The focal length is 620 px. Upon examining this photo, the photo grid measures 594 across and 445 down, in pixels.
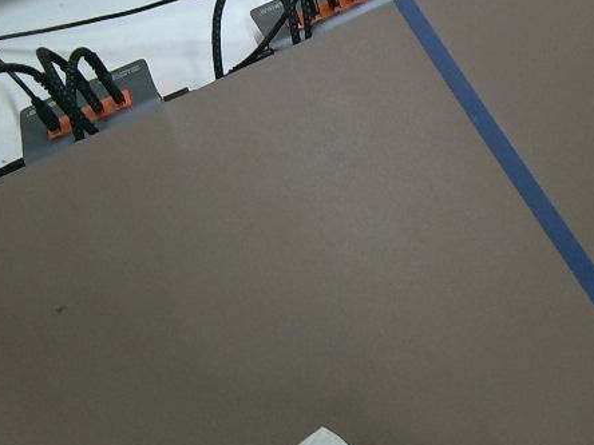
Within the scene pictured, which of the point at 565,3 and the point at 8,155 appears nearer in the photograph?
the point at 565,3

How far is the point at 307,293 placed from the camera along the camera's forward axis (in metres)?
0.275

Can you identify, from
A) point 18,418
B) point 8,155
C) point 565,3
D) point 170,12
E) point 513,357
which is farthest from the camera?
point 170,12

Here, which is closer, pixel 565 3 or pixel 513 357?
pixel 513 357

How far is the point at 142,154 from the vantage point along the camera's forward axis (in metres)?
0.315

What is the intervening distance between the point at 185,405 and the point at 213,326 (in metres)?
0.034

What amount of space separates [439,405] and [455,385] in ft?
0.034

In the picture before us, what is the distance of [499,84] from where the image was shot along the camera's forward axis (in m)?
0.301

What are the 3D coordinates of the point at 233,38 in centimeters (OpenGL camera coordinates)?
(-4.7, 13.8, -46.4)

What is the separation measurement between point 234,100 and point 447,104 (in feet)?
0.354

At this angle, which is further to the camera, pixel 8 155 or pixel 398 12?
pixel 8 155

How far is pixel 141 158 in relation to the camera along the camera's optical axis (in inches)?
12.36

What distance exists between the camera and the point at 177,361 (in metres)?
0.271

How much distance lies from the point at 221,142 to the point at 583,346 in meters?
0.191

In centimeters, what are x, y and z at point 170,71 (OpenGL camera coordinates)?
(-9.2, 11.1, -46.0)

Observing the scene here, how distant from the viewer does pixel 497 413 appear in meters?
0.244

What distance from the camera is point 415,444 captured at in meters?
0.244

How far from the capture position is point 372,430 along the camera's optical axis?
248 mm

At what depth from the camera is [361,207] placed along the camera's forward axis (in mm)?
286

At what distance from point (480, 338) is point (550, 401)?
36 mm

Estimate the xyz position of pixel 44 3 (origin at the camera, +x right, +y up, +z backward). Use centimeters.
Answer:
(-19.9, 17.4, -50.2)

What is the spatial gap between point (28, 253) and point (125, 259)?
0.155ft

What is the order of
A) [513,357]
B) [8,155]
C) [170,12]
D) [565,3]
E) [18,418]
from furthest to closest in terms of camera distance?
[170,12]
[8,155]
[565,3]
[18,418]
[513,357]
